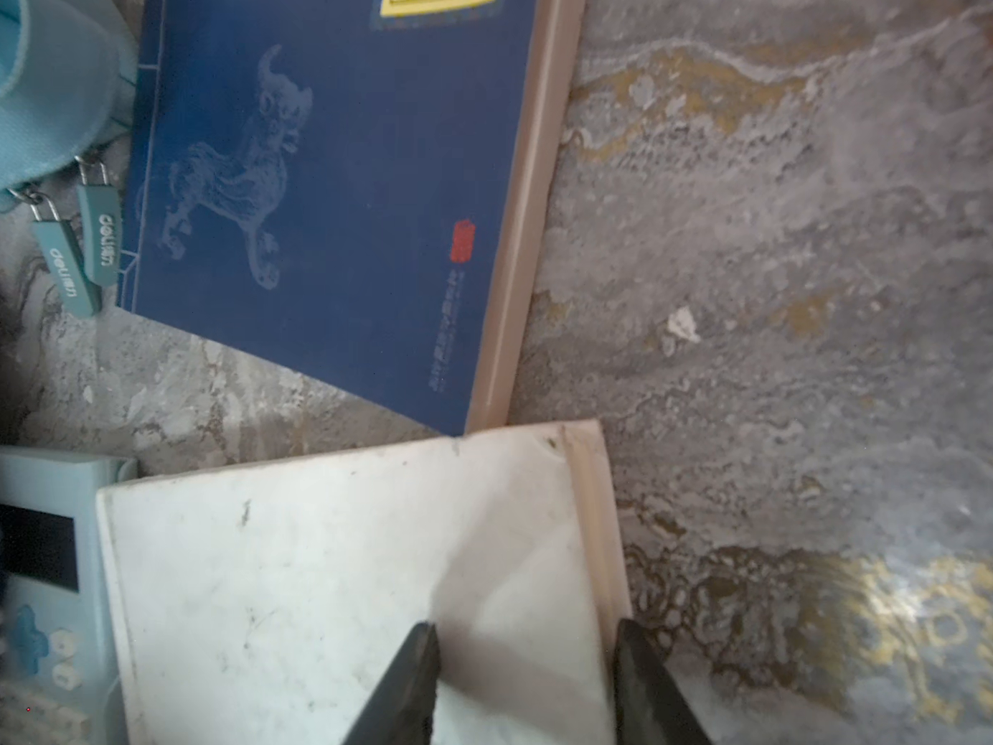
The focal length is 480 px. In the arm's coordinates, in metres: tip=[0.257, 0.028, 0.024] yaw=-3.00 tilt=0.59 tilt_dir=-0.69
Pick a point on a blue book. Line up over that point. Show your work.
Blue book: pixel (356, 87)
Spot straight below the gripper: (517, 647)
Error right in the picture ≈ -0.038 m
Error up in the picture ≈ 0.108 m
Picture right, in the arm's axes = (cos(yaw), sin(yaw)) = (cos(-3.00), sin(-3.00)) = (-0.990, -0.141)
Picture up, in the arm's axes = (-sin(yaw), cos(yaw)) = (0.141, -0.990)
Move = error right * picture right + error up * picture up = -0.038 * (-0.990, -0.141) + 0.108 * (0.141, -0.990) = (0.053, -0.102) m
New position = tip + move = (0.257, 0.028) + (0.053, -0.102) = (0.310, -0.074) m
Length of the move = sqrt(0.053^2 + (-0.102)^2) = 0.115 m
Lined up before the move (within 0.02 m)? 0.115 >= 0.02, so no
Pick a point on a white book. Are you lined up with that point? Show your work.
White book: pixel (275, 568)
Spot straight below the gripper: (517, 647)
Error right in the picture ≈ -0.059 m
Error up in the picture ≈ 0.007 m
Picture right, in the arm's axes = (cos(yaw), sin(yaw)) = (cos(-3.00), sin(-3.00)) = (-0.990, -0.141)
Picture up, in the arm's axes = (-sin(yaw), cos(yaw)) = (0.141, -0.990)
Move = error right * picture right + error up * picture up = -0.059 * (-0.990, -0.141) + 0.007 * (0.141, -0.990) = (0.059, 0.001) m
New position = tip + move = (0.257, 0.028) + (0.059, 0.001) = (0.316, 0.029) m
Length of the move = sqrt(0.059^2 + 0.001^2) = 0.059 m
Lined up (within 0.02 m)? 0.059 >= 0.02, so no
